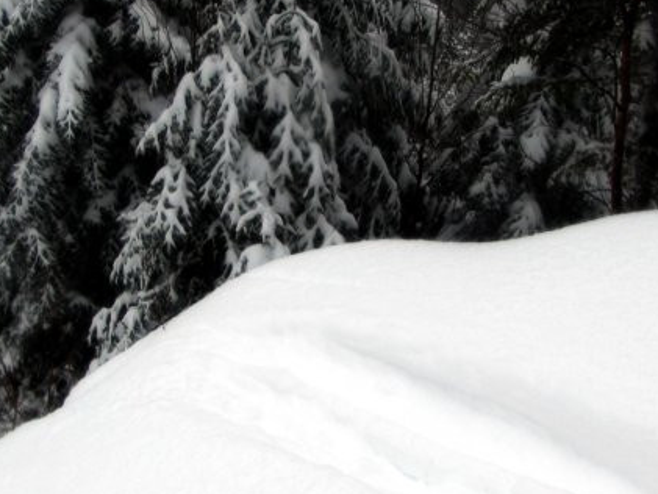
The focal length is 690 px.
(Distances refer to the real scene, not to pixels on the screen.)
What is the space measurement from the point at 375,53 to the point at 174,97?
280 cm

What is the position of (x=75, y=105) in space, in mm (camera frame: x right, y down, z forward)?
(-3192, -1807, 8533)

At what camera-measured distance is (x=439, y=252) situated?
4.14m

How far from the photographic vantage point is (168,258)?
8.83m

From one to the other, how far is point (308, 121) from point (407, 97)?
234cm

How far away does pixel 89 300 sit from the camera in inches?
407

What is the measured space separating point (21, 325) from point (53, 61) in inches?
149

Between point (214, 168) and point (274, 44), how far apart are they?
65.7 inches

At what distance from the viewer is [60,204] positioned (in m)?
9.41

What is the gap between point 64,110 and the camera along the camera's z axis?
27.9 ft

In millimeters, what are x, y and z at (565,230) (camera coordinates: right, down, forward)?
(1341, -109, 3966)

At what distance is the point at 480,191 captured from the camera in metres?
10.2

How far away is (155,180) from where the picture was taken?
8543 millimetres

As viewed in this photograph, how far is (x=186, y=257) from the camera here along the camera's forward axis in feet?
29.5

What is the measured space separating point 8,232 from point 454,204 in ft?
21.3

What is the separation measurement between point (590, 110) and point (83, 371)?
852cm

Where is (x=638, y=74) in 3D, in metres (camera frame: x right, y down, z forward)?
(3.93, -2.23, 8.71)

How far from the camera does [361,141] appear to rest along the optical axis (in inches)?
383
